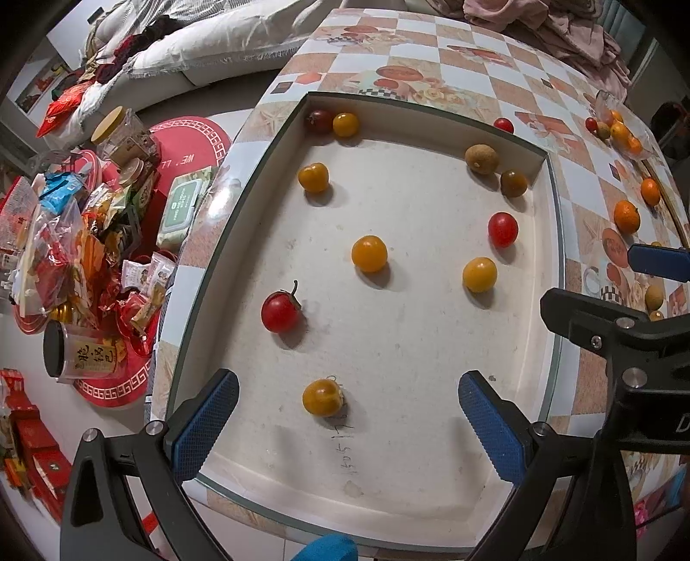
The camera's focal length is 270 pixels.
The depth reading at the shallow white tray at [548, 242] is 5.7 inches.
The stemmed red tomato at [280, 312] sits 5.6 inches from the camera.
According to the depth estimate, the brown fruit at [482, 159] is 6.4 inches from the camera.
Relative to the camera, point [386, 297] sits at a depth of 6.3 inches.
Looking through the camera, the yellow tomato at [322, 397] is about 5.1 inches away.
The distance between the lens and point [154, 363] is 6.7 inches.
